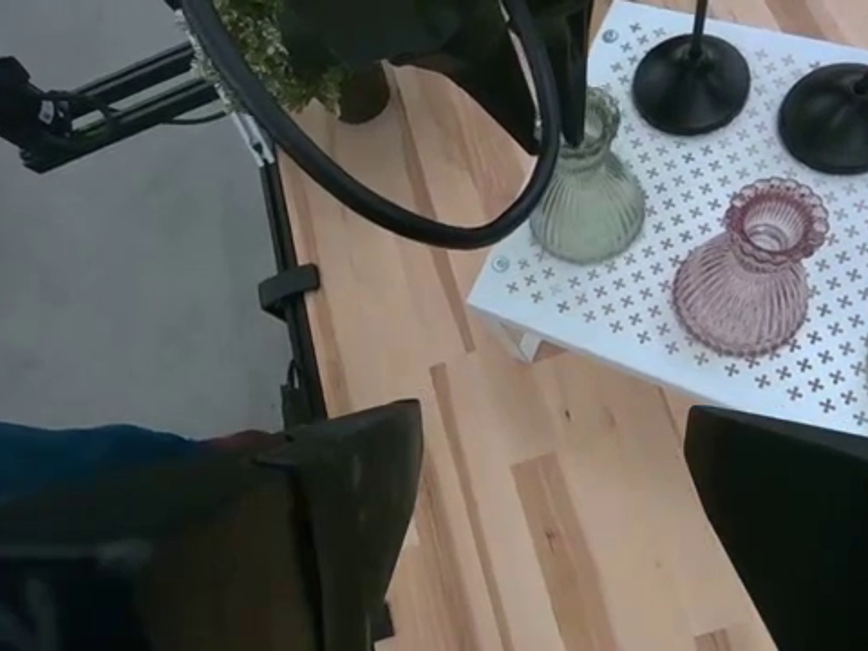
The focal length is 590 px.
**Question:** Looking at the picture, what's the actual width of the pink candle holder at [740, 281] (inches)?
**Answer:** 2.2 in

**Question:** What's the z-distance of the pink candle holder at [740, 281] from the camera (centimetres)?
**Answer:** 27.5 cm

